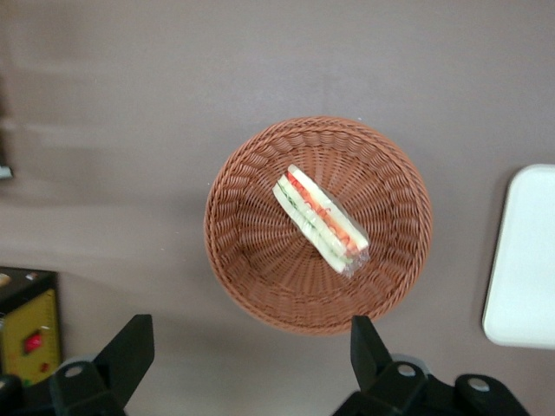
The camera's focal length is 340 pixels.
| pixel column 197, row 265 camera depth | 20.1 inches |
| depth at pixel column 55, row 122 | 18.8 inches |
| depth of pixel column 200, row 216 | 19.4 inches |
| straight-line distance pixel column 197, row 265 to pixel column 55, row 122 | 11.3 inches |
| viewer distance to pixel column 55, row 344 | 20.8 inches |
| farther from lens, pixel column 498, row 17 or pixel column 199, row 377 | pixel column 199, row 377 |
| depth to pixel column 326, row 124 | 15.8 inches |
